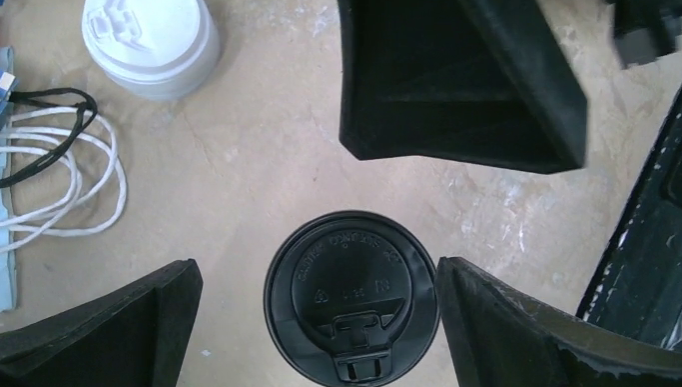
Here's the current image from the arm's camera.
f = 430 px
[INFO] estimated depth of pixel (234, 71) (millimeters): 347
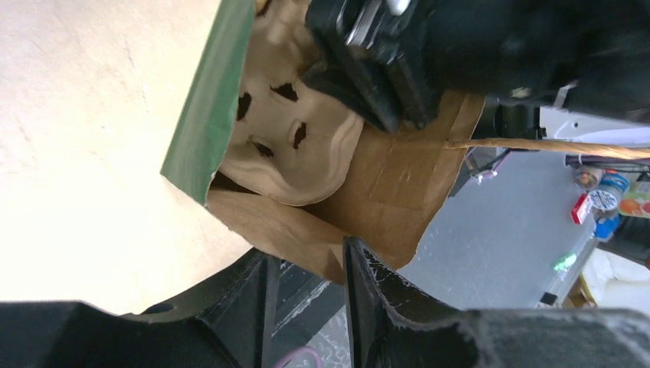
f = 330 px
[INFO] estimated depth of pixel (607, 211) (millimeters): 878
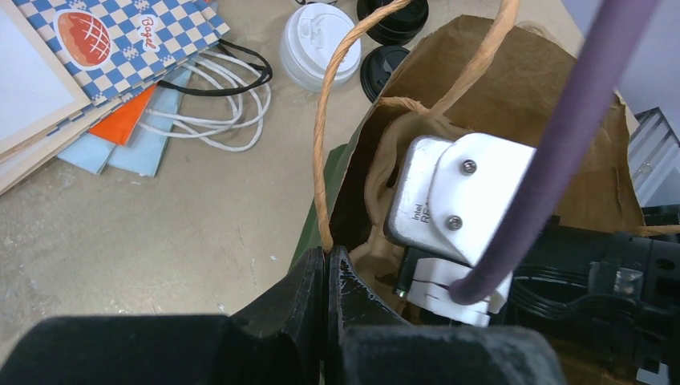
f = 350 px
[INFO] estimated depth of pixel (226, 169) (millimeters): 369
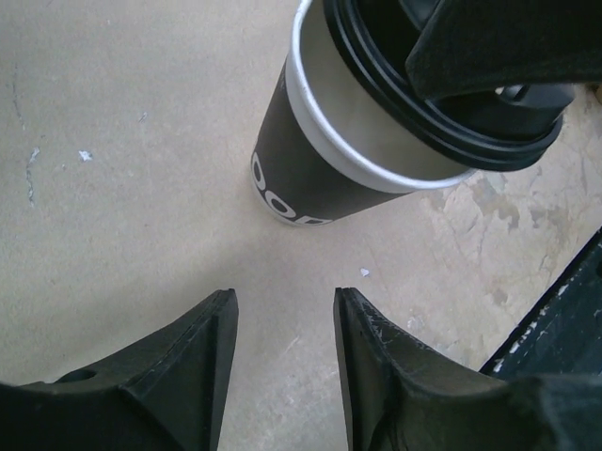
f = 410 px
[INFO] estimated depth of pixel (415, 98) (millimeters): 116
